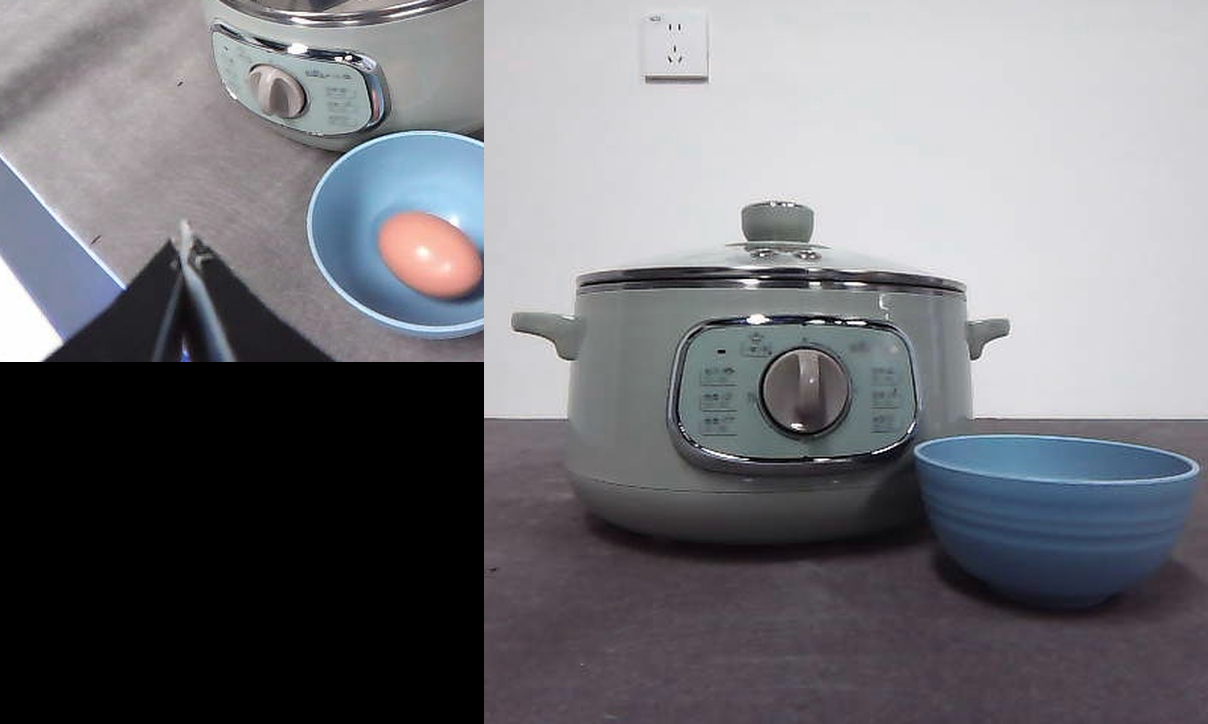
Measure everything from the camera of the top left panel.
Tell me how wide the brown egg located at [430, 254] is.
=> Somewhere near 4.2 cm.
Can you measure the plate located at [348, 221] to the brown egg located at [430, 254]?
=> About 5.3 cm, straight-line.
